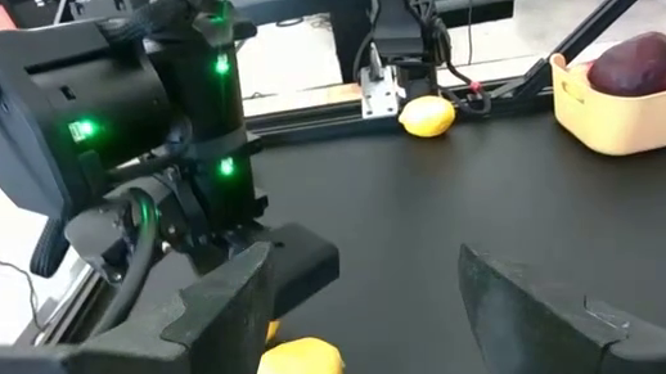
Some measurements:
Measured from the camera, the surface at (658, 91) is 413 millimetres away.
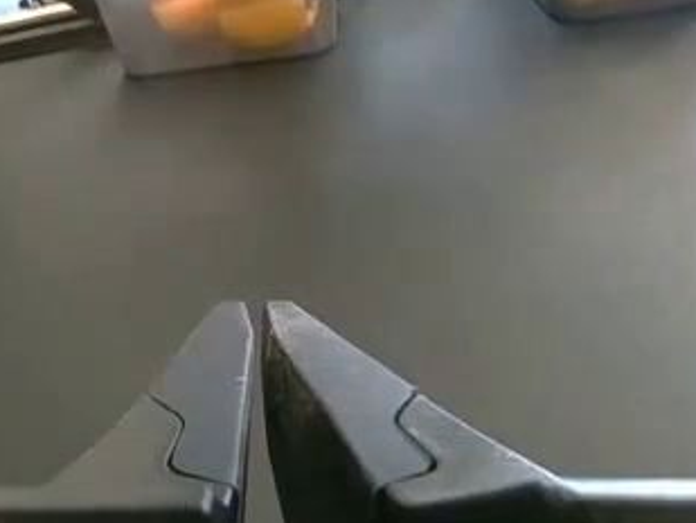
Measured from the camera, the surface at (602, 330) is 319 millimetres away.
